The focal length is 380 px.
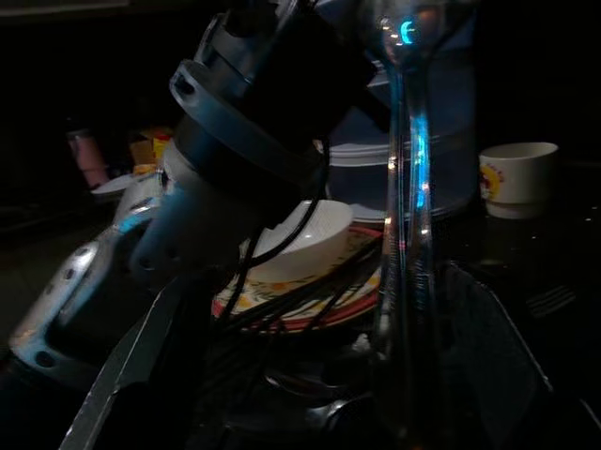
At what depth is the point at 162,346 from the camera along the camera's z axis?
71 mm

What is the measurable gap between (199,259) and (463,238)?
0.37m

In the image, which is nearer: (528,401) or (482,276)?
(528,401)

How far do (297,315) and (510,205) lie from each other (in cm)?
30.6

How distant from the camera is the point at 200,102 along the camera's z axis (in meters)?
0.14

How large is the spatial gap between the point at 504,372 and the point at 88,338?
16.5 centimetres

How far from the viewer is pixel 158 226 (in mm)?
157

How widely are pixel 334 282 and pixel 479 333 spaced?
0.933 feet

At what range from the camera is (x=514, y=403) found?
0.07 metres

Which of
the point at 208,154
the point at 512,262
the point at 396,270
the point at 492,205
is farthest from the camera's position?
the point at 492,205

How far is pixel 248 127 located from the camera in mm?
142

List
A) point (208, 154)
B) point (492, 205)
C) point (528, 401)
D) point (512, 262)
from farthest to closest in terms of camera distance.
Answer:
point (492, 205), point (512, 262), point (208, 154), point (528, 401)

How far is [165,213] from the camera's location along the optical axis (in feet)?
0.51

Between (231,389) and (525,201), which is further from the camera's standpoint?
(525,201)

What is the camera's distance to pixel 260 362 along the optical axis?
11.79 inches

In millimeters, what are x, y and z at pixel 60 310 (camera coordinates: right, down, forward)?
(-105, 41, 166)

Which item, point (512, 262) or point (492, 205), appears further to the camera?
point (492, 205)

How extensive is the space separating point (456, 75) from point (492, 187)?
0.481ft

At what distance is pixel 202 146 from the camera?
0.15 meters

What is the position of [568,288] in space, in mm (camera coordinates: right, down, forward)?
(231, 61, 324)

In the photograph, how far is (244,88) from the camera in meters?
0.14

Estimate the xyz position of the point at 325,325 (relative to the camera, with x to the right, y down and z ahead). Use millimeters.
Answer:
(22, 90, 313)
